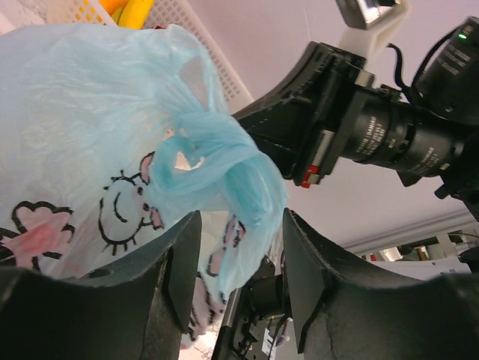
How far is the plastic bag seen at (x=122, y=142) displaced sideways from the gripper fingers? 3.1 in left
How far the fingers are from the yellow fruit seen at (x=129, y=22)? 15.0 in
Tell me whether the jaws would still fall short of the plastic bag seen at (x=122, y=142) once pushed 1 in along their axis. Yes
